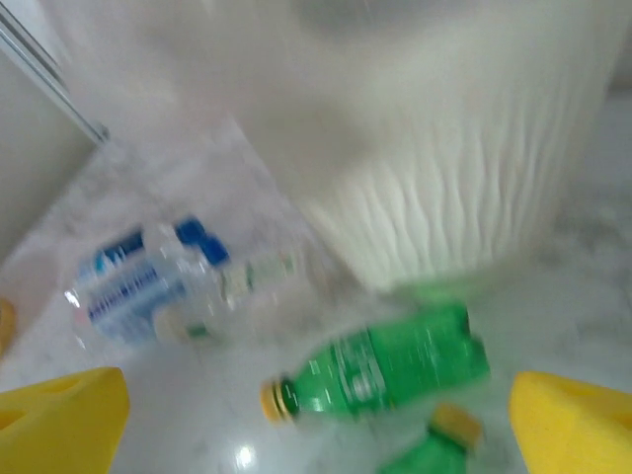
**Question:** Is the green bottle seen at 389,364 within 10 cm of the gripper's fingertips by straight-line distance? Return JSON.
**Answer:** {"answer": false}

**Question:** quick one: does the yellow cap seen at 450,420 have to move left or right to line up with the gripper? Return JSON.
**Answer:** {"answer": "left"}

